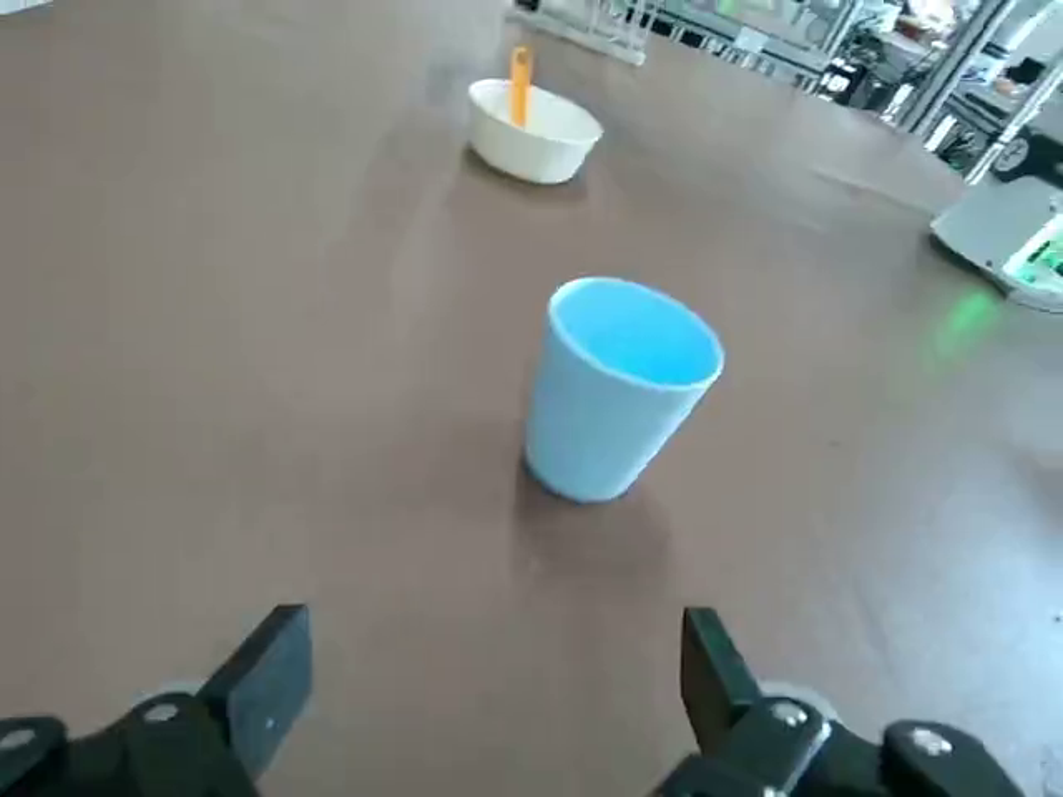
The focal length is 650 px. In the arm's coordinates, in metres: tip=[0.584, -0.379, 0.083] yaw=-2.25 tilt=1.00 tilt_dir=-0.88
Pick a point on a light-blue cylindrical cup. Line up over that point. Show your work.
Light-blue cylindrical cup: at (607, 415)
Spot straight below the gripper: (436, 749)
Offset right in the picture ≈ 0.044 m
Offset up in the picture ≈ 0.110 m
Picture right, in the arm's axes = (cos(yaw), sin(yaw)) = (cos(-2.25), sin(-2.25)) = (-0.628, -0.778)
Picture up, in the arm's axes = (-sin(yaw), cos(yaw)) = (0.778, -0.628)
Move = offset right · picture right + offset up · picture up = 0.044 · (-0.628, -0.778) + 0.110 · (0.778, -0.628) = (0.058, -0.103) m
Target = tip + move = (0.584, -0.379) + (0.058, -0.103) = (0.642, -0.482) m
Distance to move = √(0.058² + (-0.103)²) = 0.118 m
Lined up before moving (within 0.02 m)? 0.118 ≥ 0.02, so no
